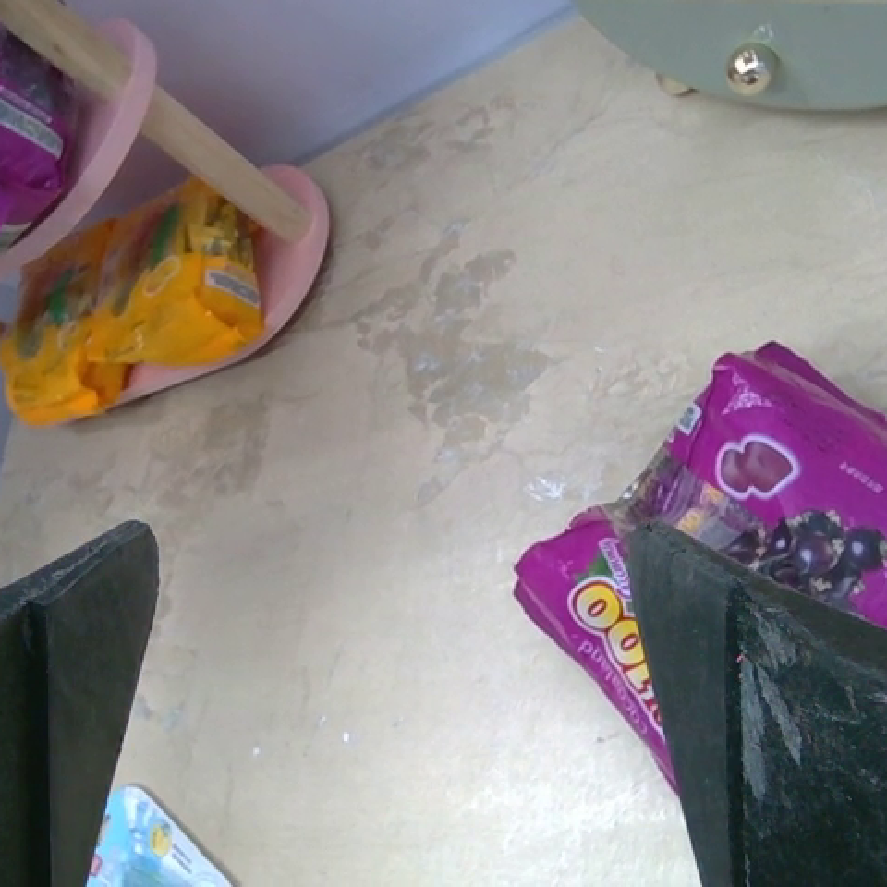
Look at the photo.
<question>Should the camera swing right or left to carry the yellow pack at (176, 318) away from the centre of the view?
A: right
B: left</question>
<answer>A</answer>
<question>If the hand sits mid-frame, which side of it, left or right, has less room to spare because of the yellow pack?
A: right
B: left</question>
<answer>B</answer>
